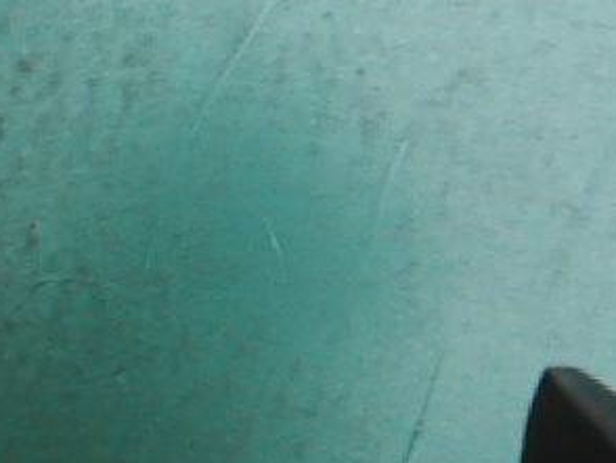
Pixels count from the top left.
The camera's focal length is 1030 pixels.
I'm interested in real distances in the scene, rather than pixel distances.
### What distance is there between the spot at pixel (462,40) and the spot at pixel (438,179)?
3.1 cm

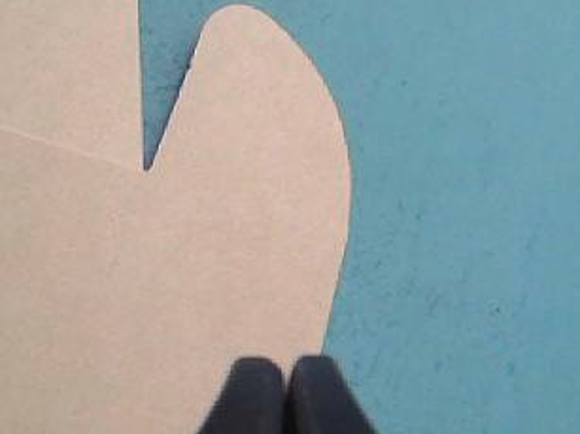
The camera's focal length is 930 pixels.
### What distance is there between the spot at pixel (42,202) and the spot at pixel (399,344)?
17.8 cm

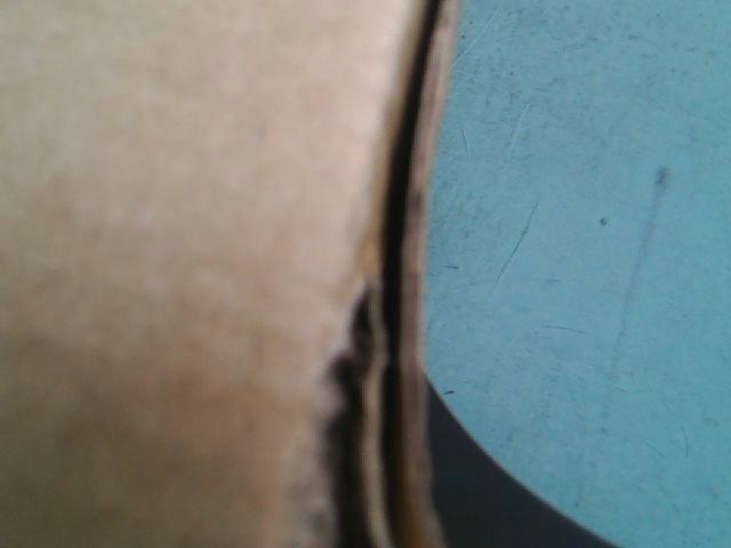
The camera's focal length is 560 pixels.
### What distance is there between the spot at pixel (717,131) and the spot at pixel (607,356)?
12.7 cm

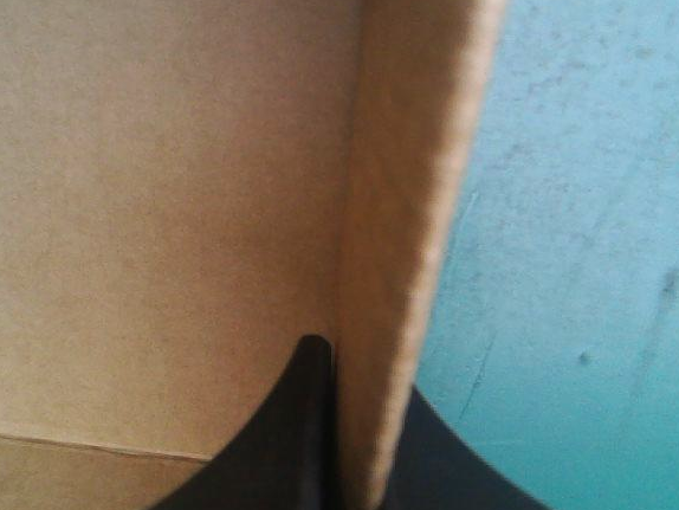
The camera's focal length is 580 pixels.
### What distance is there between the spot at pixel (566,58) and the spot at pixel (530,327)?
8.8 cm

